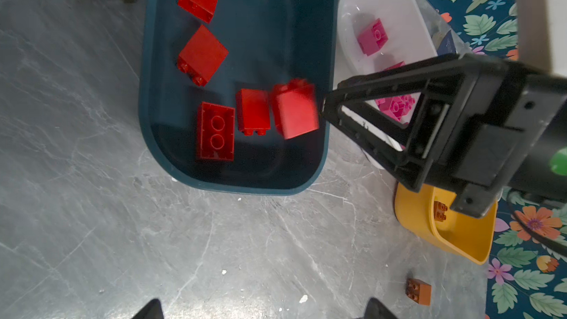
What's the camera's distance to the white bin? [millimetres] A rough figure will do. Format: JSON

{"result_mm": 330}

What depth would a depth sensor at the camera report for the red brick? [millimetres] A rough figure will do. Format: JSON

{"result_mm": 203}

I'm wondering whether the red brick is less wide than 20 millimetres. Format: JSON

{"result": false}

